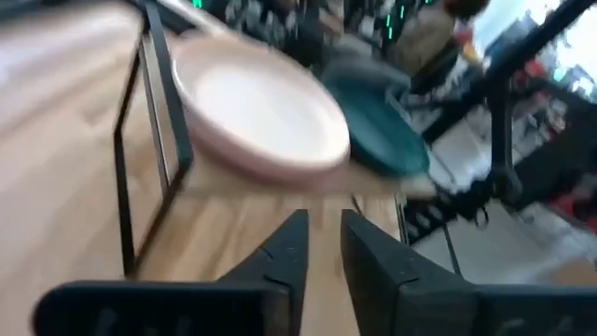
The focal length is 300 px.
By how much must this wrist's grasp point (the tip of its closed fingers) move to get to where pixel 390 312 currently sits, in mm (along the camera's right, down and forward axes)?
(9, 11, -47)

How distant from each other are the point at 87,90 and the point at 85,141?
0.326 feet

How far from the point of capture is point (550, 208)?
364.8 centimetres

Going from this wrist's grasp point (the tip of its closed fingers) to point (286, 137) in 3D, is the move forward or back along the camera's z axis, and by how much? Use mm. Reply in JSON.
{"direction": "forward", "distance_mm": 195}

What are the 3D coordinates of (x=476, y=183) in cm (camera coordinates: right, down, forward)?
(45.8, 3.4, 78.2)

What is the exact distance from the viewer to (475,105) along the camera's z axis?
25.01 inches

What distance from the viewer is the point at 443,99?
643mm

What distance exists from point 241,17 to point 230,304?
2816 mm

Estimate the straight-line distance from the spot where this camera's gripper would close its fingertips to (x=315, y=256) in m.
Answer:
0.36

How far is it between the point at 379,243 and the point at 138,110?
0.47 metres

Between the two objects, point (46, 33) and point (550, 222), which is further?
point (550, 222)

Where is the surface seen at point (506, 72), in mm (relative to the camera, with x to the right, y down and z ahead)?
(412, -196, 596)

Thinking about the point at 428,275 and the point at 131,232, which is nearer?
the point at 428,275

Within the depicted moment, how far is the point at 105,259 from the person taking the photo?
30.0 centimetres

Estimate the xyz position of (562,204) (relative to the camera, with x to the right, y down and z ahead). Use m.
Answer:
(3.119, 0.410, 3.561)

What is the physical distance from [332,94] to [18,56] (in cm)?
42.5

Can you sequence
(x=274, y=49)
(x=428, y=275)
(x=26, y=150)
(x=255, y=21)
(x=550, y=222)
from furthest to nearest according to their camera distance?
1. (x=550, y=222)
2. (x=255, y=21)
3. (x=274, y=49)
4. (x=26, y=150)
5. (x=428, y=275)

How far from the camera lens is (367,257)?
0.242ft

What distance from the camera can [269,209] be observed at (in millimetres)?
466

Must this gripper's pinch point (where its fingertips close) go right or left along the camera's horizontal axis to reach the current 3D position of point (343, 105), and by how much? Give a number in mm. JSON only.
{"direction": "right", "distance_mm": 52}

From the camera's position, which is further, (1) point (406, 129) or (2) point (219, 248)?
(1) point (406, 129)

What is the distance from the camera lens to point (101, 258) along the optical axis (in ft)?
0.98

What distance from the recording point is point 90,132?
0.38m

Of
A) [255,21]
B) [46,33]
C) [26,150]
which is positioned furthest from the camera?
[255,21]

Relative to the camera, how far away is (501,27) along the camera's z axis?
3982 millimetres

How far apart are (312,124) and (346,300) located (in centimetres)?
26.1

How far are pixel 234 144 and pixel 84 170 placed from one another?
0.24 meters
